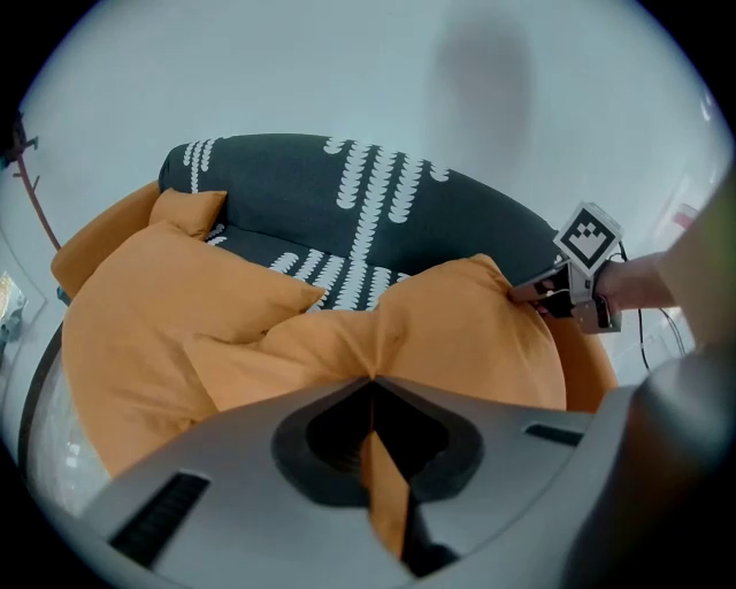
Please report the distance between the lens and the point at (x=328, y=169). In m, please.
0.359 metres, roughly.
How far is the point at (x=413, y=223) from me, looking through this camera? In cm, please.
Maybe 40.1 centimetres.
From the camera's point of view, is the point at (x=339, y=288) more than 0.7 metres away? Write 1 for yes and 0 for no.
0
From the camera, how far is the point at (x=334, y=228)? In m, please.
0.439 metres or so.
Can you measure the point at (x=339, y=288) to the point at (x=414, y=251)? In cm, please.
approx 21.7 centimetres
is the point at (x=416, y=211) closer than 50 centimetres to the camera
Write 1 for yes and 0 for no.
1
